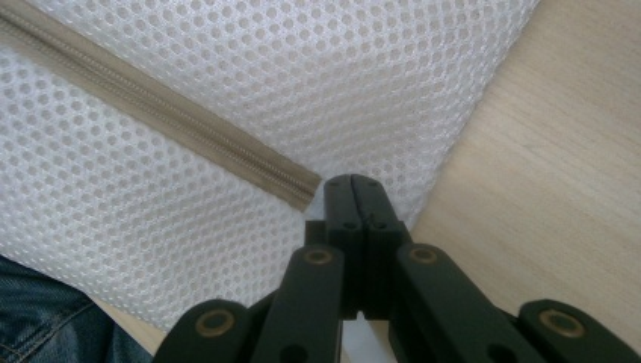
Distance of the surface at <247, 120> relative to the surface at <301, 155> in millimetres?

22

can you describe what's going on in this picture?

a black gripper is reaching in from the bottom, with its closed fingertips at the end of a beige zipper on a white mesh bag. the bag is lying on a light wood-look surface. a bit of blue denim shows in the lower left corner.

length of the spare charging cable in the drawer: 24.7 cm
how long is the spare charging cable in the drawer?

the spare charging cable is 24.7 cm long.

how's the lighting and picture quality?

the light is soft and a bit dim, and the picture is slightly grainy but clear enough to make out the mesh.

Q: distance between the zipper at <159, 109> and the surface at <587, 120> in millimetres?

134

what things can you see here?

there's a white mesh bag with a beige zipper, a light wood-look tabletop, some blue denim and a black gripper.

